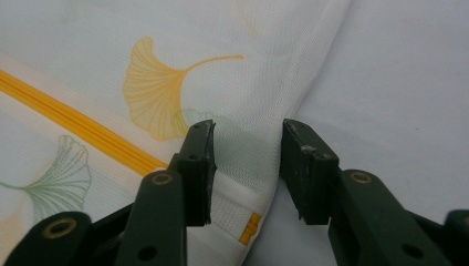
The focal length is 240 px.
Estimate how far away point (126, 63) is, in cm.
13.5
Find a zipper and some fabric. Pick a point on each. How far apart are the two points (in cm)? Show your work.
Zipper: at (72, 120), depth ~ 13.0 cm
Fabric: at (123, 70), depth ~ 13.4 cm
Offset in the image plane ~ 3.8 cm
Depth offset = 13.4 - 13.0 = 0.4 cm
Total distance = sqrt(offset in the image plane**2 + depth offset**2) = sqrt(3.8**2 + 0.4**2) = 3.8 cm
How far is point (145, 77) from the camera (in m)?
0.131
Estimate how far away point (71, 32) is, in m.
0.146
